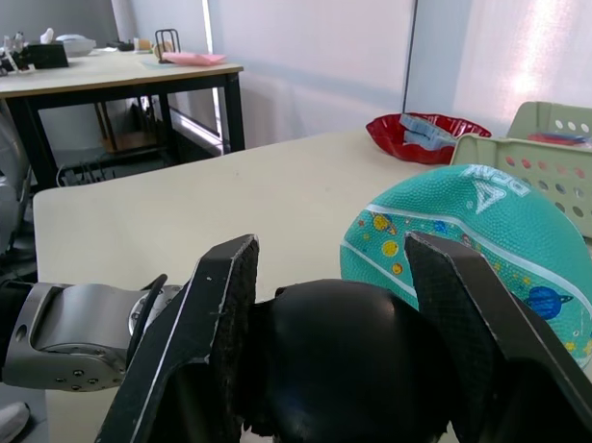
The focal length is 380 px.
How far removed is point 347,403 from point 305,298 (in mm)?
22

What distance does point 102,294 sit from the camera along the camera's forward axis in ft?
0.788

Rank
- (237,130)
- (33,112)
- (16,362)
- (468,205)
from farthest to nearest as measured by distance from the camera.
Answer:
(237,130) → (33,112) → (468,205) → (16,362)

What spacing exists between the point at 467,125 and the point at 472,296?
772 mm

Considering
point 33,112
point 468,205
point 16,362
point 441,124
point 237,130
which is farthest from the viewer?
point 237,130

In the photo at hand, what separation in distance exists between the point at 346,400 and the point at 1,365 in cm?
23.5

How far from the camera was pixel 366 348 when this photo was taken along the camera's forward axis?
2.62 inches

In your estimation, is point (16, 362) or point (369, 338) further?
point (16, 362)

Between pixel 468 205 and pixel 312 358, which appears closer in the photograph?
pixel 312 358

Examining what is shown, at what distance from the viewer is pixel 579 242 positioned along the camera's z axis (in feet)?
0.725

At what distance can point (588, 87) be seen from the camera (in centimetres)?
63.9

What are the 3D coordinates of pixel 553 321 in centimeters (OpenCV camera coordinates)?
(14.3, 5.6, 20.5)

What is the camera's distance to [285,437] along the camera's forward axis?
0.202ft

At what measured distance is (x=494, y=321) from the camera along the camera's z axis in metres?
0.060

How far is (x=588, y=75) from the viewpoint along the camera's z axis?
635 mm

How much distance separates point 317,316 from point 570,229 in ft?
0.731

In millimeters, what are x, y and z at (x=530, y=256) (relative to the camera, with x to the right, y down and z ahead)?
(140, 21, 220)

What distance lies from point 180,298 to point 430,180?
0.239 m

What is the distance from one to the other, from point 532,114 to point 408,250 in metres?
0.664

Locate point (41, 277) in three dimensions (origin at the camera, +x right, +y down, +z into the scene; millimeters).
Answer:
(-293, 65, 426)

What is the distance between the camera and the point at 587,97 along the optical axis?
2.111 ft

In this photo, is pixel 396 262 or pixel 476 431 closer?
pixel 476 431

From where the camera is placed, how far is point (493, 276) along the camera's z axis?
0.226 ft
